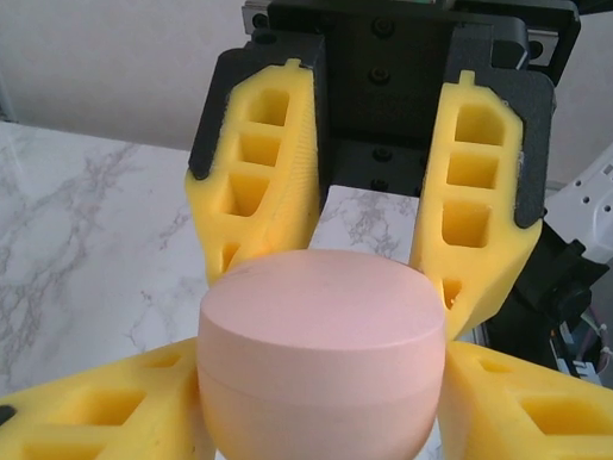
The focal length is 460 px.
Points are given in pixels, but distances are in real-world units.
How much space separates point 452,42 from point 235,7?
0.58 meters

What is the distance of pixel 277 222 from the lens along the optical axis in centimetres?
10.6

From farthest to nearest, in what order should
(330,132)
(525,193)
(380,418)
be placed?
(330,132), (525,193), (380,418)

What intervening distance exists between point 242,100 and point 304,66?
0.02 metres

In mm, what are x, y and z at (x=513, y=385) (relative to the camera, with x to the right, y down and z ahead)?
(31, 23, 68)

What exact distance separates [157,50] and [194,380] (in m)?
0.69

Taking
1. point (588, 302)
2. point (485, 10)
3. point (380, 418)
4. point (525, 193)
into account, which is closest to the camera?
point (380, 418)

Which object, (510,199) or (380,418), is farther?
(510,199)

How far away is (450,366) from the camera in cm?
7.6

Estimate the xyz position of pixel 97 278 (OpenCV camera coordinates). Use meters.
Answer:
(-0.224, 0.051, 0.505)

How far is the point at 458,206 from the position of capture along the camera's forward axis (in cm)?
10.0

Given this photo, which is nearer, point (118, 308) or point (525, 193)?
point (525, 193)

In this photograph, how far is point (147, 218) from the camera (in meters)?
0.58

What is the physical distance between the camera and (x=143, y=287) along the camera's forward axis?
1.646ft

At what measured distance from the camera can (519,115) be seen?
0.339 ft

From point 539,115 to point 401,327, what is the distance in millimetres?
68

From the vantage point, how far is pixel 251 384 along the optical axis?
6.1cm

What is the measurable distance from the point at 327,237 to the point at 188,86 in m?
0.33

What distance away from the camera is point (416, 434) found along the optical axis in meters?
0.07

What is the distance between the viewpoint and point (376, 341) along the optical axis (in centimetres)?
6.0

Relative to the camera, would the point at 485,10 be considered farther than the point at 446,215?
Yes

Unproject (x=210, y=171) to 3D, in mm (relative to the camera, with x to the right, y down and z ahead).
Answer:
(-23, -14, 110)
